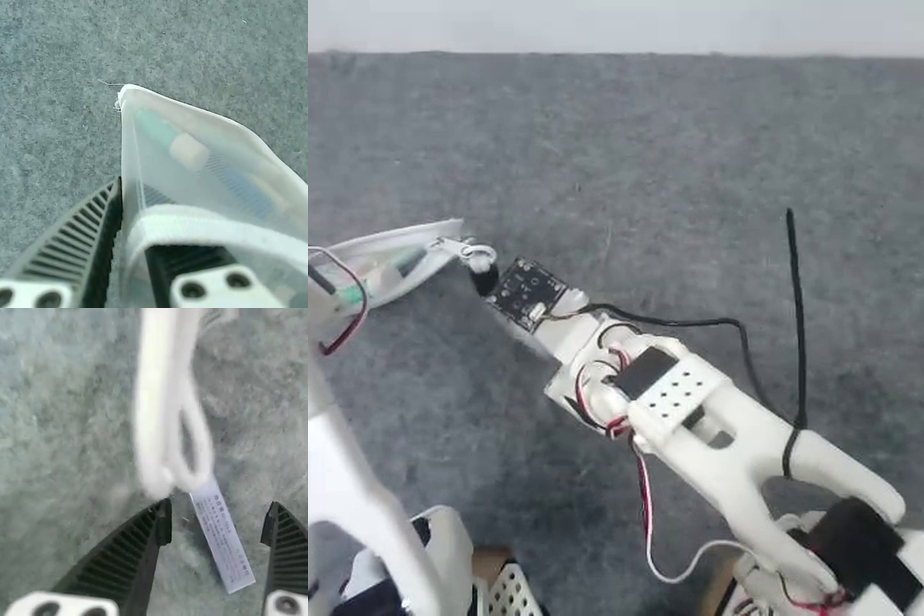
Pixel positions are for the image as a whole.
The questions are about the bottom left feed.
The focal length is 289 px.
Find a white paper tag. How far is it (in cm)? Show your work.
Pixel: (223, 547)
Edges: (202, 487), (242, 588)
Apparent span = √((242 - 202)² + (588 - 487)²) = 109 px
Real span ≈ 5.8 cm
Depth = focal length × real span / apparent span = 289 × 5.8 / 109 = 15.4 cm
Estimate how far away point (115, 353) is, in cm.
16.9
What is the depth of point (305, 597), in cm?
7.5
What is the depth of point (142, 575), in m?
0.093
